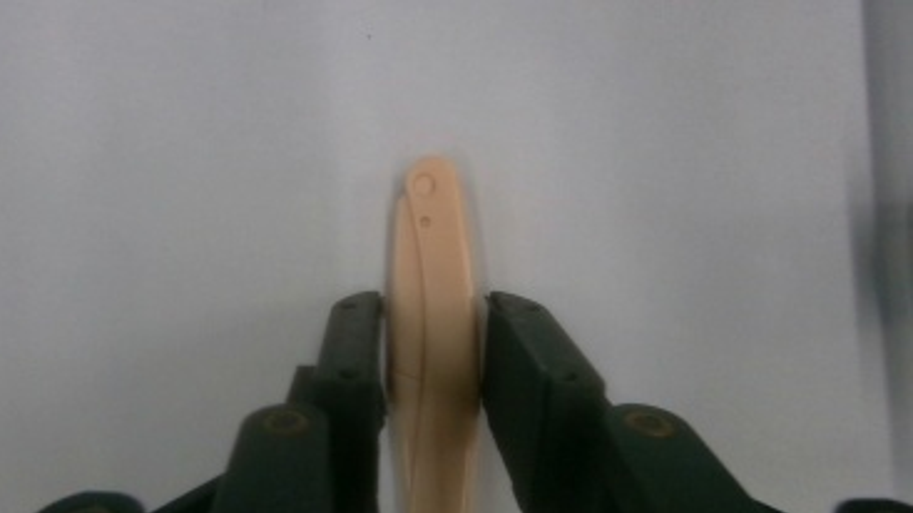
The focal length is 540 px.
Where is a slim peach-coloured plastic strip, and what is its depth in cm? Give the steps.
Position in the image: (431, 312)
Edge pixels: (392, 370), (476, 368)
Apparent size = √((476 - 392)² + (370 - 368)²) = 84 px
Real size ≈ 1.4 cm
Distance = focal length · real size / apparent size = 540 · 1.4 / 84 = 9.0 cm
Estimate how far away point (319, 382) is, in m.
0.069
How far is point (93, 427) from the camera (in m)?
0.110
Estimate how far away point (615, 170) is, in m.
0.111
